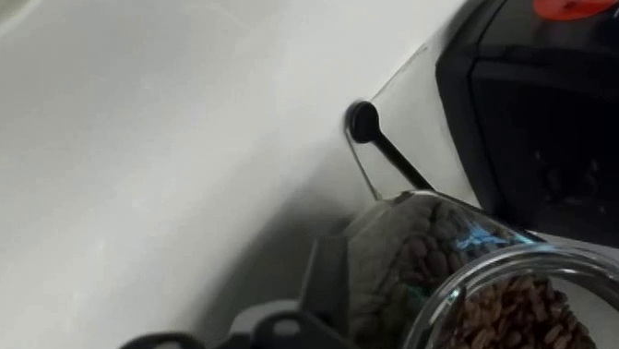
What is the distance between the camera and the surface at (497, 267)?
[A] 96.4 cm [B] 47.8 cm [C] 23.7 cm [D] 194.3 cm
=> [C]
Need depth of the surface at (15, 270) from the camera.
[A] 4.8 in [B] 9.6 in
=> [B]
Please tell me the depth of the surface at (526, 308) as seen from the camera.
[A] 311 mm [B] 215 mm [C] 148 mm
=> [A]
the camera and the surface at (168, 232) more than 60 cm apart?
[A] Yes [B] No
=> [B]
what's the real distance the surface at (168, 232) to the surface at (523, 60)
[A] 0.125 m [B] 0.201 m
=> [B]
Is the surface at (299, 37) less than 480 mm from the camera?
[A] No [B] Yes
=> [B]
